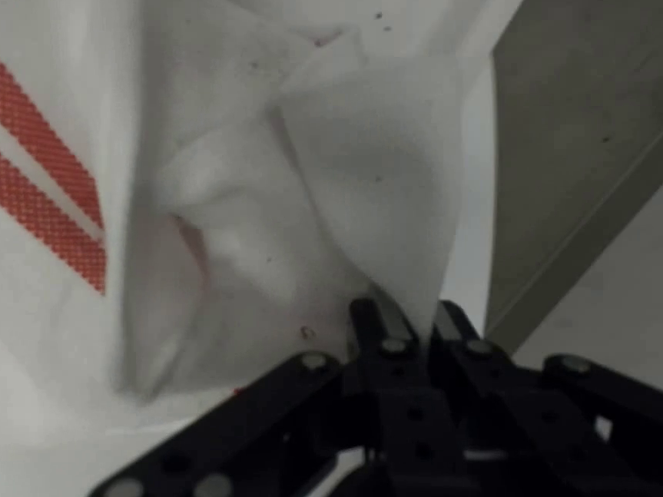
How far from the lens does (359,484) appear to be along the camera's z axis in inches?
3.56

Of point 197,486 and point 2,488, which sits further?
point 2,488

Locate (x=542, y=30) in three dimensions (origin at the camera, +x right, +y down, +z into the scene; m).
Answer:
(0.400, -0.415, 1.111)

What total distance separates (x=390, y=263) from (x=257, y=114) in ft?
0.21

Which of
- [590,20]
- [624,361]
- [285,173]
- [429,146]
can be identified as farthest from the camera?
[590,20]

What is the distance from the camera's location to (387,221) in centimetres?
16.4

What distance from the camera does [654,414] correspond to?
0.363 ft

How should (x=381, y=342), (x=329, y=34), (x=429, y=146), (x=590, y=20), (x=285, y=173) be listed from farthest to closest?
(x=590, y=20) → (x=329, y=34) → (x=285, y=173) → (x=429, y=146) → (x=381, y=342)

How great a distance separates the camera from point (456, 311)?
0.15 metres

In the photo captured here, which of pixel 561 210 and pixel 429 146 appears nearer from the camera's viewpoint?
pixel 429 146

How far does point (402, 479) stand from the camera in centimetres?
8.2

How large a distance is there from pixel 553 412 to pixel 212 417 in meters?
0.06

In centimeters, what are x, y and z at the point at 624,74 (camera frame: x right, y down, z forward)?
(59.9, -35.6, 120.6)

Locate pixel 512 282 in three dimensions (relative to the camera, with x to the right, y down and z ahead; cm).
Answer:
(38.4, 7.3, 122.4)

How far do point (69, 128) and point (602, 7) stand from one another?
4.049ft

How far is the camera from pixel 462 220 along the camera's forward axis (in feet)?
0.87

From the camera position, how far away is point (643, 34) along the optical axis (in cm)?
120.1

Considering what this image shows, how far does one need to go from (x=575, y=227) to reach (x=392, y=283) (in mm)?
1195

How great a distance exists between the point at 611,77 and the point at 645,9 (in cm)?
14.7

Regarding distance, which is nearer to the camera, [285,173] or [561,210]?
[285,173]

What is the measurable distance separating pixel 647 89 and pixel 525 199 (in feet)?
1.16

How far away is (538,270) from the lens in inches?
48.62

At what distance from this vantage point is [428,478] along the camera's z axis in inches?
3.18
